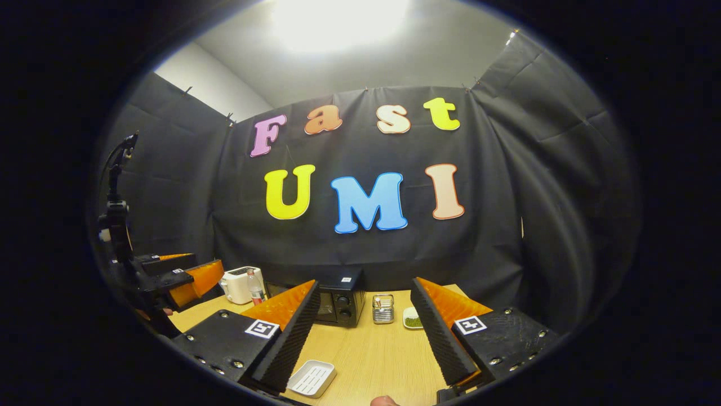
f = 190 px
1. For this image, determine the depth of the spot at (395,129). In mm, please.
878
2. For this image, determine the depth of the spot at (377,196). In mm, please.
831
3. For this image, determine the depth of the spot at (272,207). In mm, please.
900
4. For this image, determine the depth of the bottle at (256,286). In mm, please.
528
